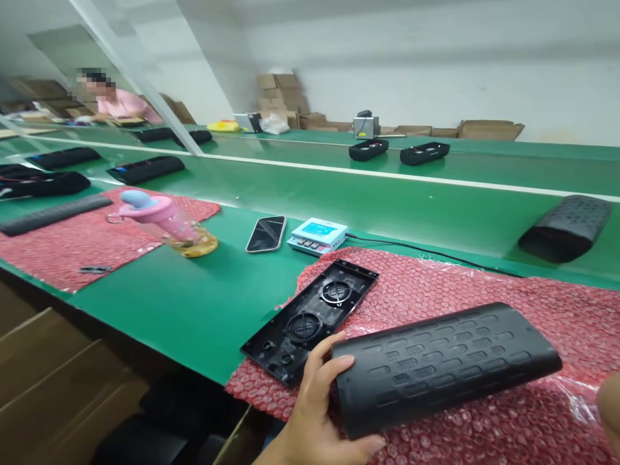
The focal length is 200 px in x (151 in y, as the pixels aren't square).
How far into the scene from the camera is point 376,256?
1.307 ft

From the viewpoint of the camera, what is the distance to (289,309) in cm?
34.9

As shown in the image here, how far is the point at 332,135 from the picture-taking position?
1448mm

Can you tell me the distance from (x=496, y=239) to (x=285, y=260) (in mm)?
521

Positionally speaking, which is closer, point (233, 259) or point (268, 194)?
point (233, 259)

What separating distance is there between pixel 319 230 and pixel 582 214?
0.529m

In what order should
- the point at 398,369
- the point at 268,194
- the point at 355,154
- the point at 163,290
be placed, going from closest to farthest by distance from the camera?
the point at 398,369, the point at 163,290, the point at 268,194, the point at 355,154

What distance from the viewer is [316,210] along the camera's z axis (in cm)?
62.6

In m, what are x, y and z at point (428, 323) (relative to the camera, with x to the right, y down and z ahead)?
(0.134, 0.139, 0.207)

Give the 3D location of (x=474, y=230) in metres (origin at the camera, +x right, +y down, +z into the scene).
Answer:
(0.436, -0.005, 0.454)

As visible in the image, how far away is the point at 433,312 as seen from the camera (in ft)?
0.937

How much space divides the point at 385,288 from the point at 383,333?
0.469ft

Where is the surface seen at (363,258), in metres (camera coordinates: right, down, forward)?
(0.111, 0.070, 0.407)

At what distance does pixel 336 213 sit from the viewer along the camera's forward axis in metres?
0.603

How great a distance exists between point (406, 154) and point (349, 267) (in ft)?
2.513

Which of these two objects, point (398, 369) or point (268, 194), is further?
point (268, 194)

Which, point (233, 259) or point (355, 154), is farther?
point (355, 154)

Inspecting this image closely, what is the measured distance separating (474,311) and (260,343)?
295mm

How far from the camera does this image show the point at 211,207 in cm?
71.1

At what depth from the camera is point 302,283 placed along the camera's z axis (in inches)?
15.57

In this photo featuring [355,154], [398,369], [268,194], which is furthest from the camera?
[355,154]

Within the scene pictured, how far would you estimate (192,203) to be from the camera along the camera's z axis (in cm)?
77.3

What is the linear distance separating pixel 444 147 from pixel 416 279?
33.41 inches
